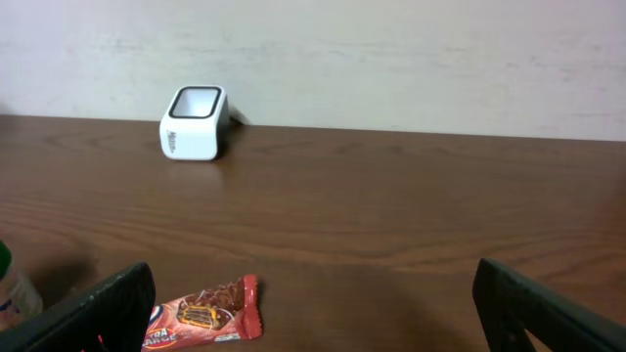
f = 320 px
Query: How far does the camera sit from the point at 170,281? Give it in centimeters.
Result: 30.0 cm
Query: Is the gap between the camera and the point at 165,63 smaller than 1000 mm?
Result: Yes
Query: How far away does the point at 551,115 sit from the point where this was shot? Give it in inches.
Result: 21.7 in
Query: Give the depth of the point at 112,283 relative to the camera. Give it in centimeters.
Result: 7.9 cm
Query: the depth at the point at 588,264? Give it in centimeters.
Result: 31.6 cm
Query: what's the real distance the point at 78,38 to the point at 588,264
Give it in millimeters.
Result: 828 mm
